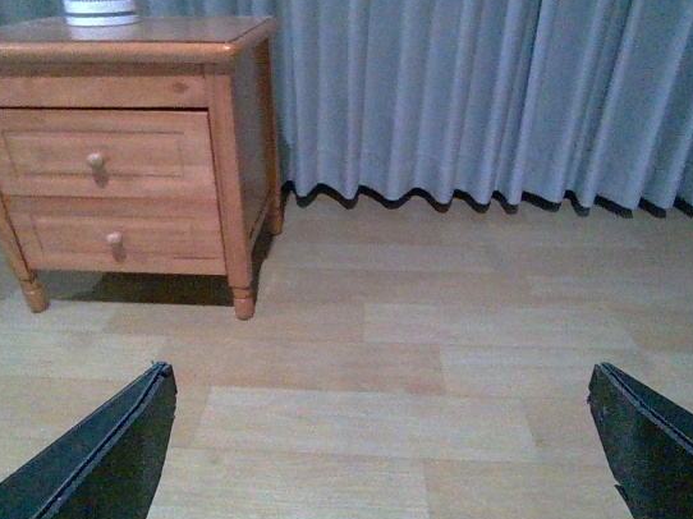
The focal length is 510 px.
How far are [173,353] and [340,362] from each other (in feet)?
0.987

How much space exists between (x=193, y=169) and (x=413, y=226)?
672 millimetres

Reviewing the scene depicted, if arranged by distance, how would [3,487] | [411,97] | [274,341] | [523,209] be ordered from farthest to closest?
[523,209], [411,97], [274,341], [3,487]

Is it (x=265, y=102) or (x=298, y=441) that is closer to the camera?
(x=298, y=441)

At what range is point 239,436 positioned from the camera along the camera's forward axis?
0.746 m

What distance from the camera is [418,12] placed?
41.88 inches

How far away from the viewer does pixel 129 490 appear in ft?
0.266

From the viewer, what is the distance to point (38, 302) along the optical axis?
0.964 metres

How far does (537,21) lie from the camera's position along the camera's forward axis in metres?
1.051

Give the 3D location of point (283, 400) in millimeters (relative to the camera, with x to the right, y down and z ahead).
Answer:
(-102, 228, 814)

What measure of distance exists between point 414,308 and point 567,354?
295mm

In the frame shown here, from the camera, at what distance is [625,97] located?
1101 mm

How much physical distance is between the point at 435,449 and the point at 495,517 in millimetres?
123

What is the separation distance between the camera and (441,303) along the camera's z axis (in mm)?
1061

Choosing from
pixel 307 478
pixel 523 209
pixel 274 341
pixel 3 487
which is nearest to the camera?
pixel 3 487

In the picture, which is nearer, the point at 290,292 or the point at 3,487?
the point at 3,487

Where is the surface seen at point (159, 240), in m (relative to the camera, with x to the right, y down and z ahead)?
(-0.321, -0.032, 0.866)

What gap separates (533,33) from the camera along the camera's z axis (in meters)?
1.071

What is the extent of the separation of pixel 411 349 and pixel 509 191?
56.6cm

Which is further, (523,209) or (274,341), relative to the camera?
(523,209)

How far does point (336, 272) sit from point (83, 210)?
528 millimetres

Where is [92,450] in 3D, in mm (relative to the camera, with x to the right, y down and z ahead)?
(-37, 28, 73)

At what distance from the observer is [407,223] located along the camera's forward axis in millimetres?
1351
